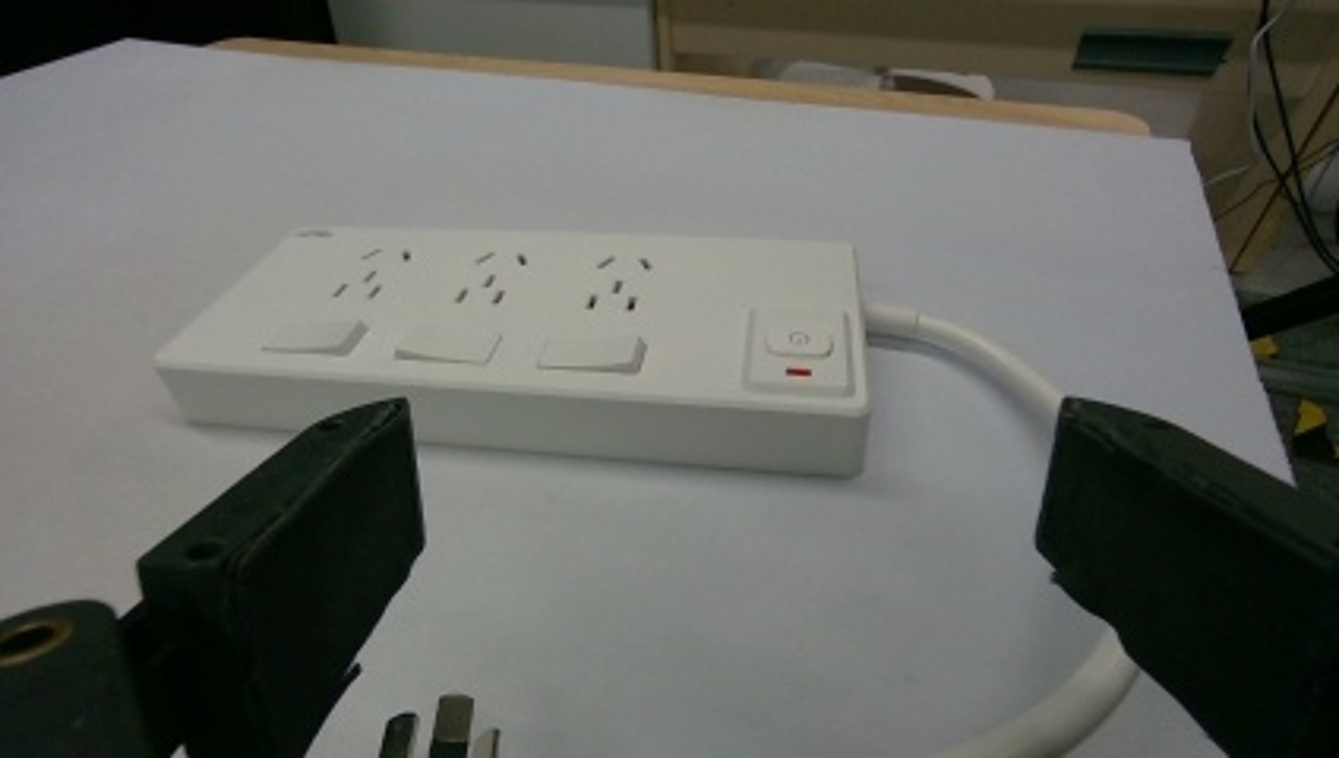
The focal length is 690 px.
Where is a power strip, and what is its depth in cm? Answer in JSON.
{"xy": [607, 345], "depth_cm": 19.7}
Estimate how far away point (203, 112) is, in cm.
45.0
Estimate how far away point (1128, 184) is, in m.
0.308
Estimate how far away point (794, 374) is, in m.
0.184
